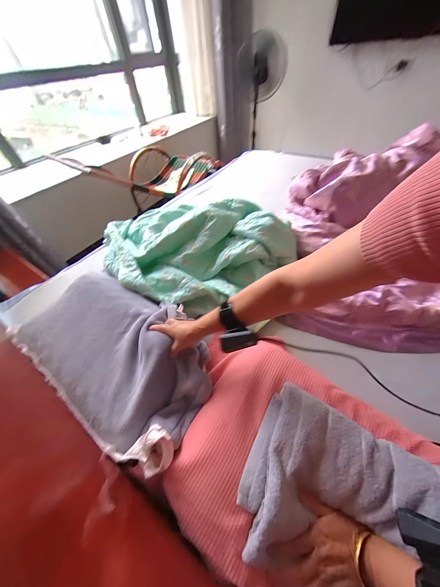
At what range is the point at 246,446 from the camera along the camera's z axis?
359 mm

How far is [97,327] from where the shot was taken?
53.4 cm

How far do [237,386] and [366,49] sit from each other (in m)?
2.460

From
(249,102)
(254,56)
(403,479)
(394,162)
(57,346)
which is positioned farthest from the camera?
(249,102)

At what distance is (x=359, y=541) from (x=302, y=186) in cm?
102.5

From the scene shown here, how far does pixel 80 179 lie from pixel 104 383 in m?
1.566

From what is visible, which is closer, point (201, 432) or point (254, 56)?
point (201, 432)

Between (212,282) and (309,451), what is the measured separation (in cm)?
45.2

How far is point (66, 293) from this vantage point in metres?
0.636

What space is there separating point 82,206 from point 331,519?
6.827 feet

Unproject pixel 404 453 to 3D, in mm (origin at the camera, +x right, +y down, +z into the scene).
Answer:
(295, 257, 315)

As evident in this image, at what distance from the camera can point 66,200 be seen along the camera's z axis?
1.482 meters

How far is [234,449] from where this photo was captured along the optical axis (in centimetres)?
35.6

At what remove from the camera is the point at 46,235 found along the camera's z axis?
1557 mm

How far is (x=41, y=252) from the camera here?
1265 mm

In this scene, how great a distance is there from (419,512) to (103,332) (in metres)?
0.665

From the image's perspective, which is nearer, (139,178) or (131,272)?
(131,272)

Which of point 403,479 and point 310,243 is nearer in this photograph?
point 403,479

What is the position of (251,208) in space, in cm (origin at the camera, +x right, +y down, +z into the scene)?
(11.3, -31.1, 71.6)

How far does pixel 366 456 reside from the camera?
0.314 m

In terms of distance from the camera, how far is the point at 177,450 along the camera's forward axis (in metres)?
0.368

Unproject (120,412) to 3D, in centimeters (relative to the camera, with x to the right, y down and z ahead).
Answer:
(-20.9, 24.9, 41.1)

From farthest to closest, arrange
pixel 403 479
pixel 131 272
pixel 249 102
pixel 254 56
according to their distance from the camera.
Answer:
1. pixel 249 102
2. pixel 254 56
3. pixel 131 272
4. pixel 403 479
